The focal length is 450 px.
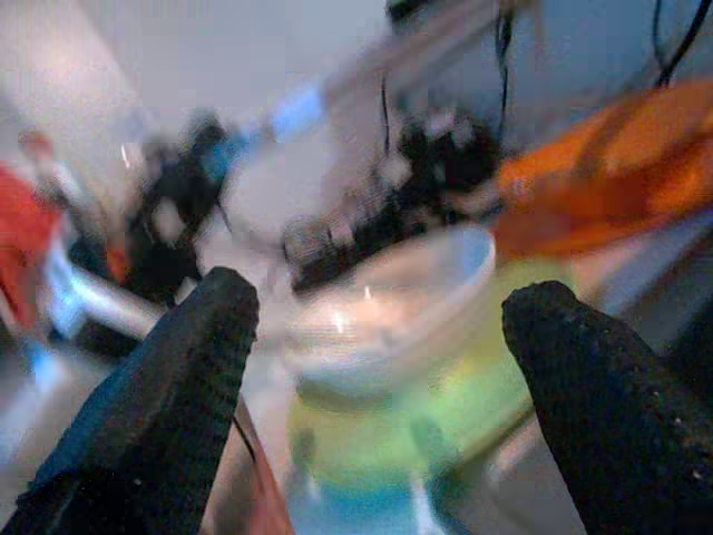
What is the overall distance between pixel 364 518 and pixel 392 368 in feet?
0.246

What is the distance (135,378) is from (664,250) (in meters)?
0.327

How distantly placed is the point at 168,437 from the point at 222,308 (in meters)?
0.027

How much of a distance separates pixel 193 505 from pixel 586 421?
0.063 metres

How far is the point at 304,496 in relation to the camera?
0.263 m

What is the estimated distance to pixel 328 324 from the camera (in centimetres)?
33.6

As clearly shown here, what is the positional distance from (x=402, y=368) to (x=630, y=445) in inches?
7.15

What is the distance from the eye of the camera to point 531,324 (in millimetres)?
91

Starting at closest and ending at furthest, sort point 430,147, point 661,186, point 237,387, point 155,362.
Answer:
point 155,362 → point 237,387 → point 661,186 → point 430,147

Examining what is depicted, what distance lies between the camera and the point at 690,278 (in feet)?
0.841

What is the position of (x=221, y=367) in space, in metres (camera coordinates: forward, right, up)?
(0.078, -0.023, -0.018)

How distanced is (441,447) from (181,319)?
0.602 ft

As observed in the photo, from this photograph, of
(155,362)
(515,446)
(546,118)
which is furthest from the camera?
(546,118)

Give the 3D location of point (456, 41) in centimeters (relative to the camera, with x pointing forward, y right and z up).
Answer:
(63.8, 14.6, 31.8)

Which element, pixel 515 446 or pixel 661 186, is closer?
pixel 515 446

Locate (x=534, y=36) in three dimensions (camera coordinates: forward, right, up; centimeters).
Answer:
(53.7, 21.7, 27.5)

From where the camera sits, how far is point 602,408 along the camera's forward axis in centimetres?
6.8

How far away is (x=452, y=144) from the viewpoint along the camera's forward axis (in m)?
0.675

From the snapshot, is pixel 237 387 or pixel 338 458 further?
pixel 338 458

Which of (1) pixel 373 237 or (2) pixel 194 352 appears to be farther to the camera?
(1) pixel 373 237

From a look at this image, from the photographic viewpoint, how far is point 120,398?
0.198 feet

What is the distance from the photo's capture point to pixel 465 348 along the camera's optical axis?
26.3cm

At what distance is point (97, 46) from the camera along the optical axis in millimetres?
708
